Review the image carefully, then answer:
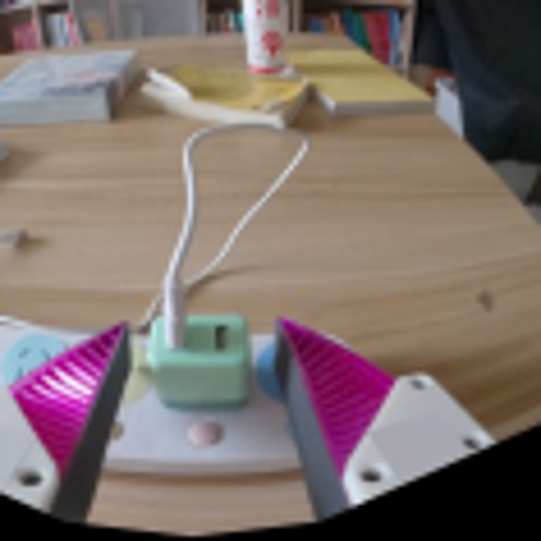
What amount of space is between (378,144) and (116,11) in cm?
112.1

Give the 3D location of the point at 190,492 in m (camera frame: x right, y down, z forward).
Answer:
(-0.033, 0.118, 0.180)

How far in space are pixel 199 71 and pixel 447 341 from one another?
0.505m

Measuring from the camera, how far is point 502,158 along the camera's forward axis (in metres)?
1.464

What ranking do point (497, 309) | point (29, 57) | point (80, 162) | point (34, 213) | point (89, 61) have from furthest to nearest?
1. point (29, 57)
2. point (89, 61)
3. point (80, 162)
4. point (34, 213)
5. point (497, 309)

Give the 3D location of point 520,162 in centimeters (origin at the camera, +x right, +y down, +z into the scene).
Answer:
(115.1, -38.5, 149.4)

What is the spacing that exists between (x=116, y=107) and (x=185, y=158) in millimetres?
194

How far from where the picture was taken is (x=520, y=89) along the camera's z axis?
4.438 feet

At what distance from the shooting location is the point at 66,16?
1.392 m

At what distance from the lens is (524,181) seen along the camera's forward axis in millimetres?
1578

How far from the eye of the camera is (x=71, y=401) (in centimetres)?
9.9

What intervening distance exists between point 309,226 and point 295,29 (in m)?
1.614

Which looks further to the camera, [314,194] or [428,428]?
[314,194]

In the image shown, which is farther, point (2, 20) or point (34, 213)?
point (2, 20)

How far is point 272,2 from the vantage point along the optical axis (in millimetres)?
469

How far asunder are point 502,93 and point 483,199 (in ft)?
4.475

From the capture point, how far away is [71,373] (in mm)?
113

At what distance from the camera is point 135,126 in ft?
1.481

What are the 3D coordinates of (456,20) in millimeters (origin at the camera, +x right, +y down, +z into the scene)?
(880, -997, 1365)

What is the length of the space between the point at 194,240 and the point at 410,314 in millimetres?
176

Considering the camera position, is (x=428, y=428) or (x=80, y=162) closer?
(x=428, y=428)

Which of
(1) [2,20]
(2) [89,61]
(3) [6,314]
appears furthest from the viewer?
(1) [2,20]

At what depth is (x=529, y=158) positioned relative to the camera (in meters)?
1.462
